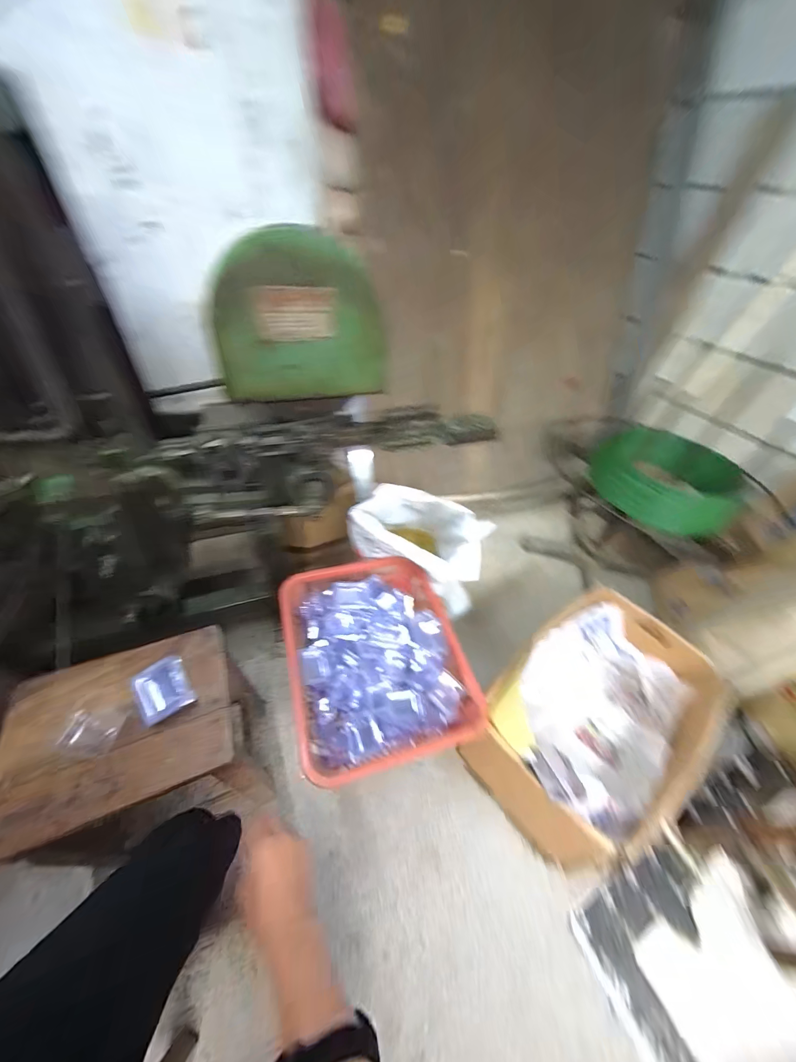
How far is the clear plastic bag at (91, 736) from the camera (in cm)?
54.2
